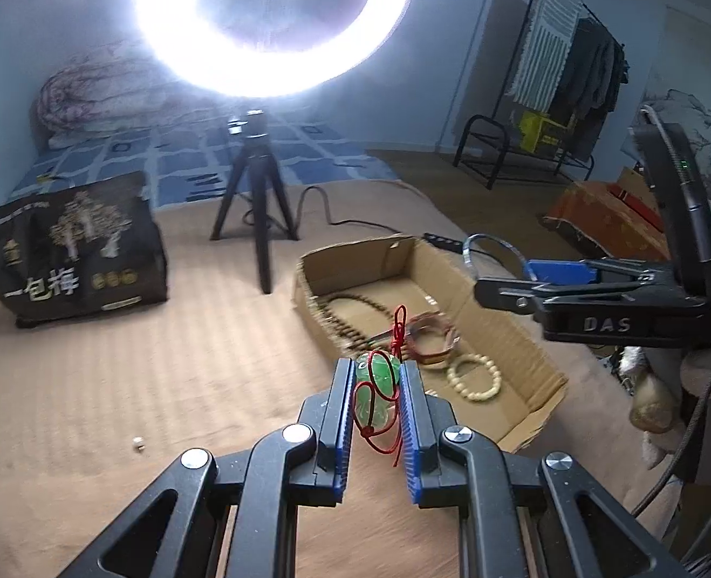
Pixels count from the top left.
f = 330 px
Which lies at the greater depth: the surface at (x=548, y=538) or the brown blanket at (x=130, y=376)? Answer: brown blanket at (x=130, y=376)
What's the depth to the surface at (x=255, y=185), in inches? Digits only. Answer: 13.3
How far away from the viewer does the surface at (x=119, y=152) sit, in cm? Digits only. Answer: 63.7
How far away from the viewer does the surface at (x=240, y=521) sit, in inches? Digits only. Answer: 2.0
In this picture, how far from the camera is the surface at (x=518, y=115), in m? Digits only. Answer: 1.867
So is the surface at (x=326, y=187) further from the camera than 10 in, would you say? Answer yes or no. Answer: yes
